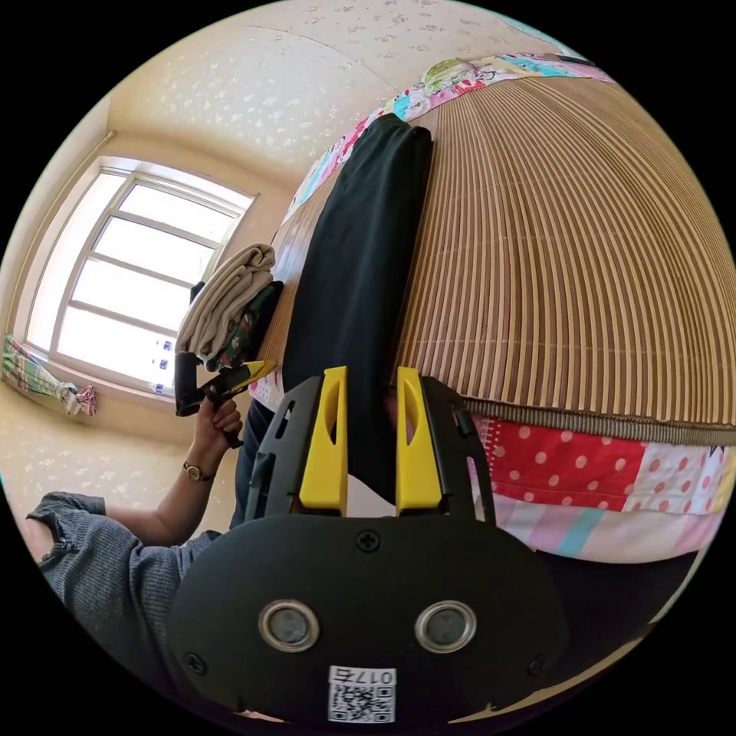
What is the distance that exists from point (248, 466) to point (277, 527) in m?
0.477

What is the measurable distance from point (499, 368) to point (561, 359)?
0.134ft

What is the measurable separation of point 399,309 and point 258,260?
497 millimetres

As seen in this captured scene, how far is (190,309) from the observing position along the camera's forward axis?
15.52 inches

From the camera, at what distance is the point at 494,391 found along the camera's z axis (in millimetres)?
123

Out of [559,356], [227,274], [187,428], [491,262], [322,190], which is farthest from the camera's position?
[187,428]

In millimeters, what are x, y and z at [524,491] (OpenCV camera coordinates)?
(101, 74, 106)

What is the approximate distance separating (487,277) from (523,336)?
0.058 metres

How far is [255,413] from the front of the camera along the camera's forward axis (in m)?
0.494

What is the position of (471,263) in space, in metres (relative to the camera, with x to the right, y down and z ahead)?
(0.088, -0.095, 0.156)

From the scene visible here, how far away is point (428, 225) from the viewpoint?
202mm

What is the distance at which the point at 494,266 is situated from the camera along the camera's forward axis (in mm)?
140

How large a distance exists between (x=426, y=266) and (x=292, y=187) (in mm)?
2111

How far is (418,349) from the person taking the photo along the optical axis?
0.176 meters

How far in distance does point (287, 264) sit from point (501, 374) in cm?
71.0

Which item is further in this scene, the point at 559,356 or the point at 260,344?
the point at 260,344

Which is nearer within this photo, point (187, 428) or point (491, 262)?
point (491, 262)

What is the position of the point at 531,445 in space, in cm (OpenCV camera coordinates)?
(9.9, 4.2, 10.4)

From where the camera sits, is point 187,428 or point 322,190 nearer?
point 322,190

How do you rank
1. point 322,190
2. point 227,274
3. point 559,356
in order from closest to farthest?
point 559,356
point 227,274
point 322,190

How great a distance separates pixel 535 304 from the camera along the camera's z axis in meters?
0.114

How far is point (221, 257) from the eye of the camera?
124.2 centimetres

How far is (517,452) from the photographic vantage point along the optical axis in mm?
110
